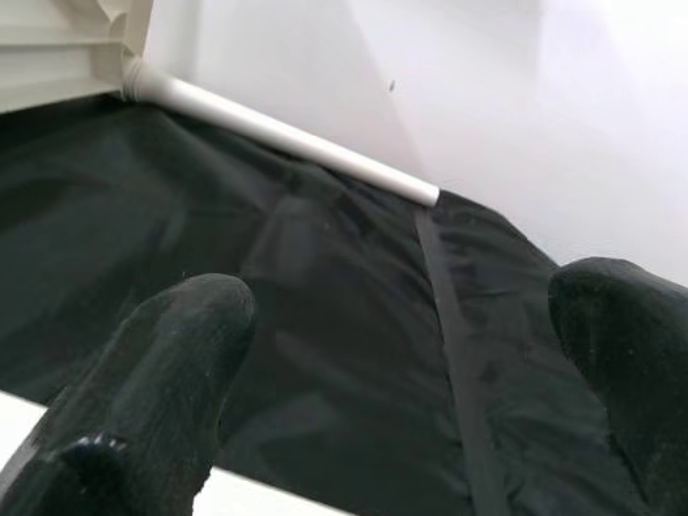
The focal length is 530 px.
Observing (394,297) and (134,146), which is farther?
(134,146)

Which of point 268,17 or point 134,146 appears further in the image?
point 268,17

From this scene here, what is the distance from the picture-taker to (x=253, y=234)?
35.8 centimetres

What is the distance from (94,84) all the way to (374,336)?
0.417m

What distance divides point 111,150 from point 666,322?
1.406ft

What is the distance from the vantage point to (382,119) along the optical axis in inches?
24.87

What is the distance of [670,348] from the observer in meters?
0.068

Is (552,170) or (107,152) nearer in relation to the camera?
(107,152)

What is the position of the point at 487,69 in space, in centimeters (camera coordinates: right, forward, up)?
(16.7, 60.1, 21.9)

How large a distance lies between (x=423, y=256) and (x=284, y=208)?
0.389ft

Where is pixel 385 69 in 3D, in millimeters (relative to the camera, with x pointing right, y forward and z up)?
(49, 611, 222)

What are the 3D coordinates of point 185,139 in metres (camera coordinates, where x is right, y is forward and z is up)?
(-0.155, 0.518, 0.117)

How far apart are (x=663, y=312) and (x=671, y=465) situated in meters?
0.020

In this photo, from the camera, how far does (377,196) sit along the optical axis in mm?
550

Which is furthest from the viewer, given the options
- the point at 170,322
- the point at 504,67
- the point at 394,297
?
the point at 504,67

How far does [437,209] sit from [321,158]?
5.59 inches

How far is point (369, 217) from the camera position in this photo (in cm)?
47.6

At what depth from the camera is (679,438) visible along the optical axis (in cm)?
6.6

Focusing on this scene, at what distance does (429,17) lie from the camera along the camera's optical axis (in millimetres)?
585

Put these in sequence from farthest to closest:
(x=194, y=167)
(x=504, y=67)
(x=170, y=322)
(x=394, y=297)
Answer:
(x=504, y=67) > (x=194, y=167) > (x=394, y=297) > (x=170, y=322)

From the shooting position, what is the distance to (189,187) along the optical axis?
1.316 ft

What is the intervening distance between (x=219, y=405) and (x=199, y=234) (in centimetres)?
26.2

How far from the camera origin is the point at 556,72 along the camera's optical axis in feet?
1.955
